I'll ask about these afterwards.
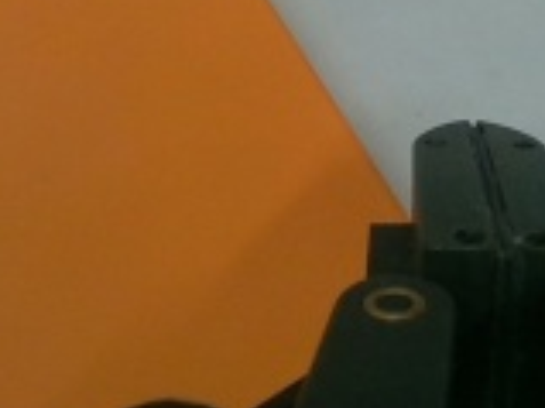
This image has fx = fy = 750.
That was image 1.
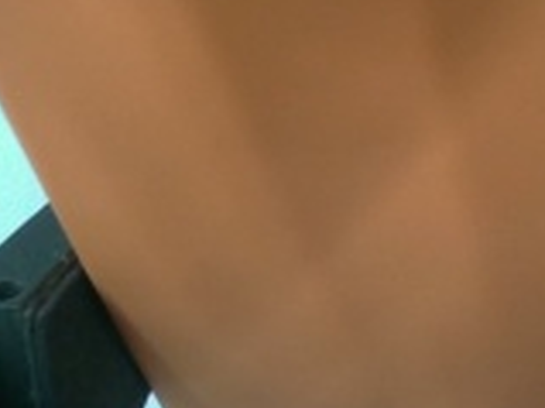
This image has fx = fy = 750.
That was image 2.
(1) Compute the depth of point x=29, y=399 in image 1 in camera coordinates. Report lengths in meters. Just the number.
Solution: 0.107
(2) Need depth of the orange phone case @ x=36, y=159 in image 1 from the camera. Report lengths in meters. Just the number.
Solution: 0.128
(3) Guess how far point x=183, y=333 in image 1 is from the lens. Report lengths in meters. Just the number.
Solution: 0.097
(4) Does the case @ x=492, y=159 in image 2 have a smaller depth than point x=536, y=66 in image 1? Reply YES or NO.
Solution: YES
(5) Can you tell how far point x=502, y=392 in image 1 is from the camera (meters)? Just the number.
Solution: 0.078
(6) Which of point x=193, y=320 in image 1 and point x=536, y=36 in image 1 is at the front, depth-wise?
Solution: point x=193, y=320 in image 1
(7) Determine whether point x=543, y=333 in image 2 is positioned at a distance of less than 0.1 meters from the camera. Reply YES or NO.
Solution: YES
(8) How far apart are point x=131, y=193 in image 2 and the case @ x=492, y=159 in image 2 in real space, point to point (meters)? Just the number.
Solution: 0.026
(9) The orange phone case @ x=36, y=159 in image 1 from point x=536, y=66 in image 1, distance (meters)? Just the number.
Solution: 0.087
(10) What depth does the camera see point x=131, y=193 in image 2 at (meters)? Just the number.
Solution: 0.057
